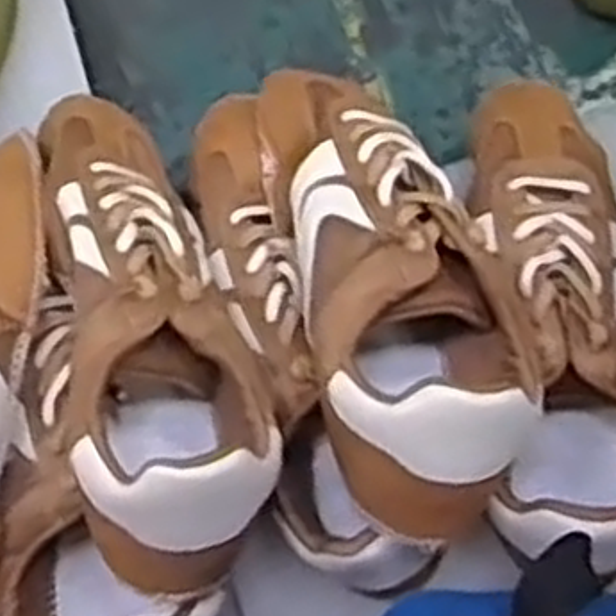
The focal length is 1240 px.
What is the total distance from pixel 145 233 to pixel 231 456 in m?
0.113

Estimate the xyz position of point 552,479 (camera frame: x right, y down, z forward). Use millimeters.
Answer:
(116, 80, 611)

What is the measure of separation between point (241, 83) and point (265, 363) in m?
0.202

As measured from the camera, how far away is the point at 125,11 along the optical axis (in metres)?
0.700

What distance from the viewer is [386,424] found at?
19.44 inches

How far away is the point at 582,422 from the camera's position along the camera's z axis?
62.0 centimetres

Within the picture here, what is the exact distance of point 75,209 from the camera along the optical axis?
534mm

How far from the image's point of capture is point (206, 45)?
2.284 ft

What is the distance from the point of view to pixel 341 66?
0.700 metres

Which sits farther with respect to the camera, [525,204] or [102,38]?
[102,38]

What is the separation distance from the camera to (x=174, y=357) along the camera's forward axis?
53.5 cm

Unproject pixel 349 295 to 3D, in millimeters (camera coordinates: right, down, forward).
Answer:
(17, -5, 513)

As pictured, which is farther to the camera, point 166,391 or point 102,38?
point 102,38

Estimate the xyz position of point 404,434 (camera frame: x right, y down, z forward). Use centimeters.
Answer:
(3.7, 4.9, 49.3)

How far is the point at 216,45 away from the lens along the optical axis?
696 mm

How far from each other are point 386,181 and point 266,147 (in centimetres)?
7.7

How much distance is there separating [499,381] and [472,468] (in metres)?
0.075

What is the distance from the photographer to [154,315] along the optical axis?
506 mm

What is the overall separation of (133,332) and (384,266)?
4.18 inches

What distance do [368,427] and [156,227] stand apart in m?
0.131
